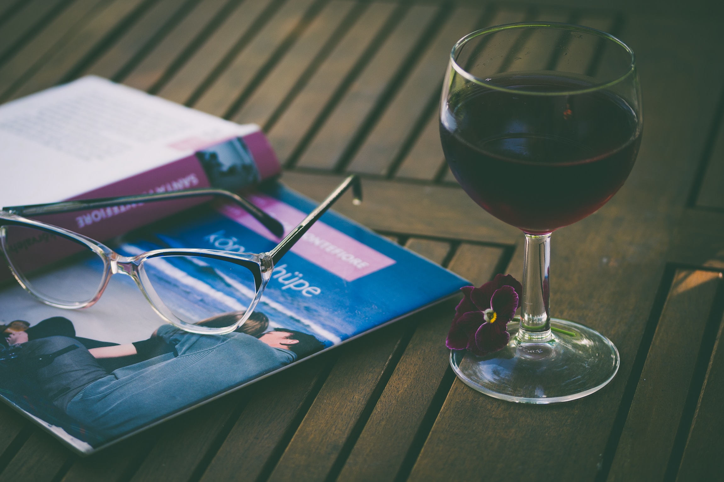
**Work out which of the wine glass and the eyeglass lens @ [200, 289] is closer to the camera.**
wine glass

**need width of the red wine
(Unit: cm) Number only.**
7.0

**Set the gripper width for the wine glass: how wide is it? (Unit: cm) Number only.**
6.5

**what depth is the glass base at
(Unit: cm) Number only.**
43.3

**What's larger, the wine glass or the eyeglass lens @ [200, 289]?**
wine glass

**Could you tell me how long the glass base is in the real world? (Unit: cm) Number only.**
6.5

